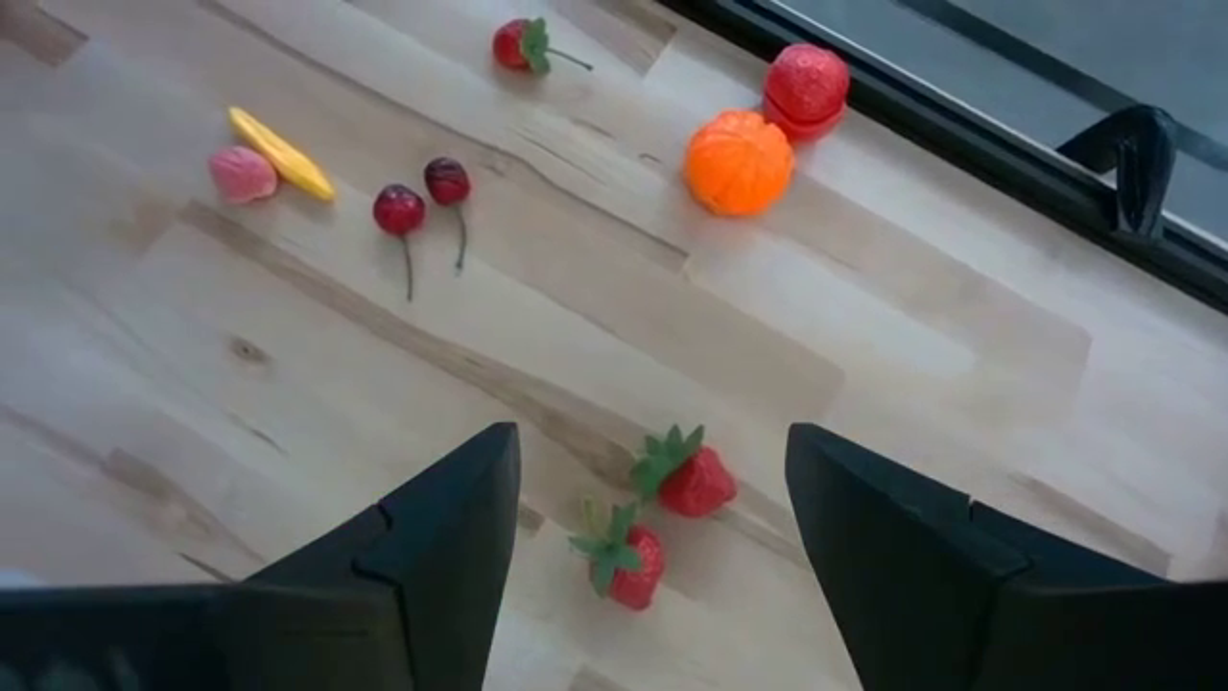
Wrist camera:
**A bar sliding in from the left side of the image would reach which one last, the orange fruit at column 739, row 152 or the red strawberry at column 522, row 48?**
The orange fruit.

**If the orange fruit at column 739, row 152 drifted to the left in the image and the red strawberry at column 522, row 48 didn't move, would the two get closer horizontally?**
Yes.

**If you rotated this photo by 180 degrees, would the orange fruit at column 739, row 152 be the higher of the two, compared with the green leafy cap at column 666, row 452?**
No.

